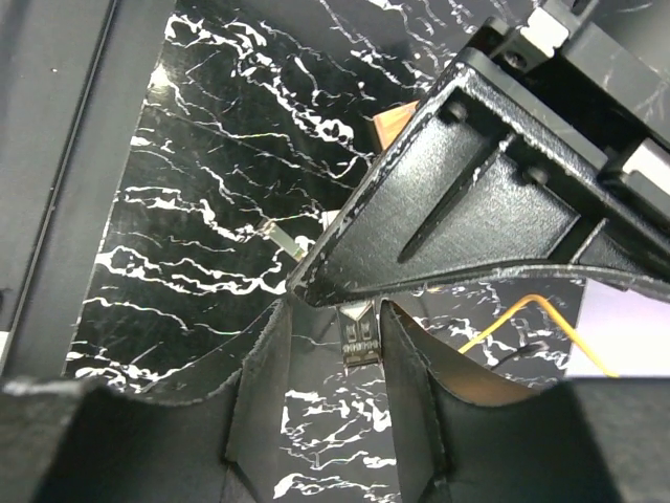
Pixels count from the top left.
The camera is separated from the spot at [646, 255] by 12.0 cm.
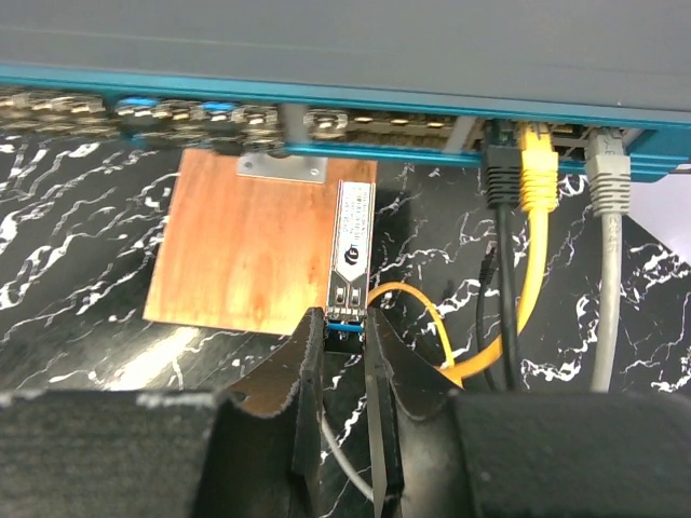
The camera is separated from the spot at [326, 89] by 15.1 cm.
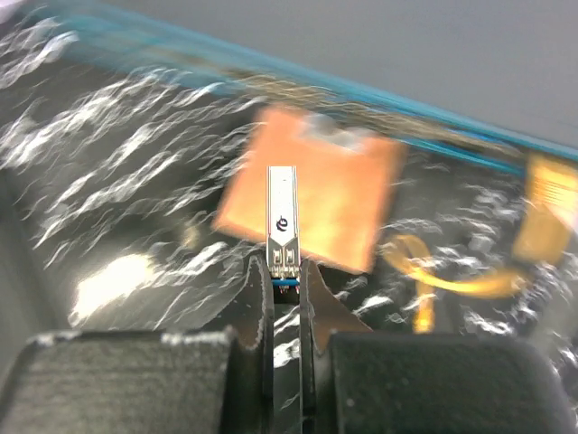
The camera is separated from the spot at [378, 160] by 56.3 cm.
